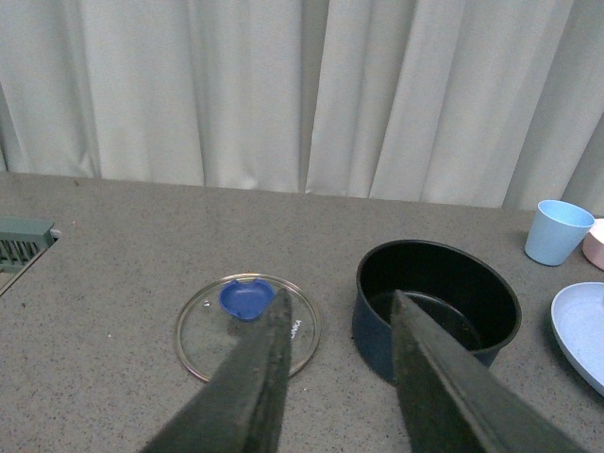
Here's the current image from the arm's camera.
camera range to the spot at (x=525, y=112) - 63.6 centimeters
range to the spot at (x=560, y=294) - 48.7 centimeters
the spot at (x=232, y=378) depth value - 6.8 centimeters
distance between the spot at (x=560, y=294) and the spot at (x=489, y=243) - 16.1 centimeters
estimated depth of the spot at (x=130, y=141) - 69.2 centimeters
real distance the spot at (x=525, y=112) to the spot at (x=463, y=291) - 37.4 centimeters
